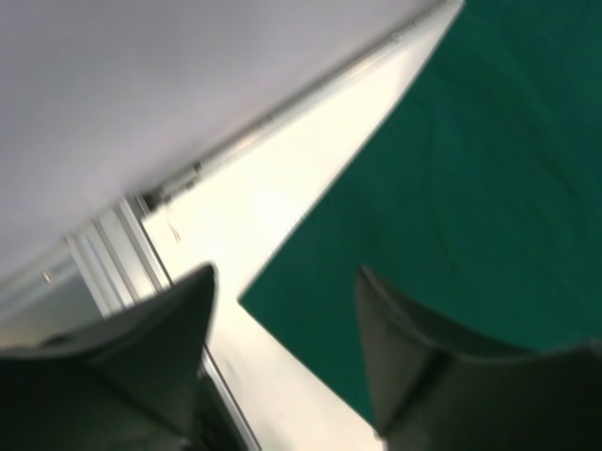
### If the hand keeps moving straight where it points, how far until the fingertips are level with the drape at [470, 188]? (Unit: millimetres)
128 mm

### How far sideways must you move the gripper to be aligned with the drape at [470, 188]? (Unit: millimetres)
137 mm to the right

